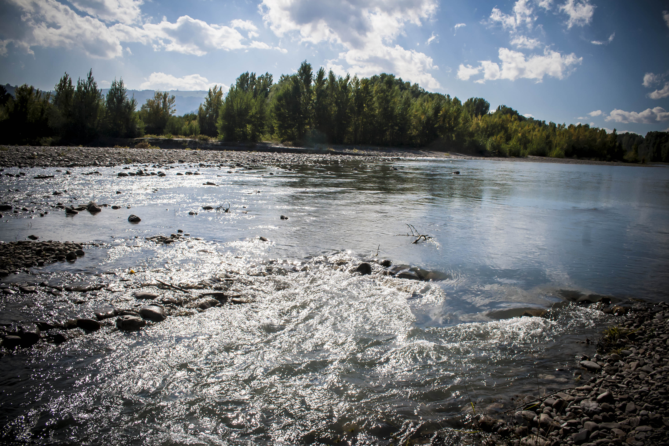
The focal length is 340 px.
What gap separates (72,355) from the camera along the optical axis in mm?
3473

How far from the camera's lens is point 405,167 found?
110ft

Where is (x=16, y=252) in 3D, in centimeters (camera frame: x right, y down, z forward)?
(-566, 53, 607)

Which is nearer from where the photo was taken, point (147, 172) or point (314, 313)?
point (314, 313)

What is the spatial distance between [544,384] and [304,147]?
55.0 m

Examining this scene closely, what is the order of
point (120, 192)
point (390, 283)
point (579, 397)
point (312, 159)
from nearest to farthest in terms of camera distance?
point (579, 397) < point (390, 283) < point (120, 192) < point (312, 159)

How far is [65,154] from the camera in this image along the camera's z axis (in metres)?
26.4

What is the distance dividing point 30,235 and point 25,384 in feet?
19.7

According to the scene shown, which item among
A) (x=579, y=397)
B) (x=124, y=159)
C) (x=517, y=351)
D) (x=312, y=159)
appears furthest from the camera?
(x=312, y=159)

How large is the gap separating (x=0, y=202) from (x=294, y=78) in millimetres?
52036

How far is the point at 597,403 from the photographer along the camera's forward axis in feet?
8.92

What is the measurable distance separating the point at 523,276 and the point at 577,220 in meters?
7.44

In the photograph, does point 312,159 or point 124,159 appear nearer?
point 124,159

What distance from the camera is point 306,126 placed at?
59.0m

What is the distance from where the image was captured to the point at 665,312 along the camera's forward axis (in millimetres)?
4746

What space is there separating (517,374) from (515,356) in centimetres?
39

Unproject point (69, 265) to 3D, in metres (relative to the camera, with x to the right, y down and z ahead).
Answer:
(-4.54, 0.73, 5.83)

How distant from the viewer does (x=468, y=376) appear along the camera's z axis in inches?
133

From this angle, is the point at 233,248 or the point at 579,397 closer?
the point at 579,397

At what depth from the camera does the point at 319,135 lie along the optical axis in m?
59.6

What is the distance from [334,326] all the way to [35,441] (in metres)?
2.83

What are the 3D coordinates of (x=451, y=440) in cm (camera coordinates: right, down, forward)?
(89, 166, 260)

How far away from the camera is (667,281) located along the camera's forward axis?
6195 mm
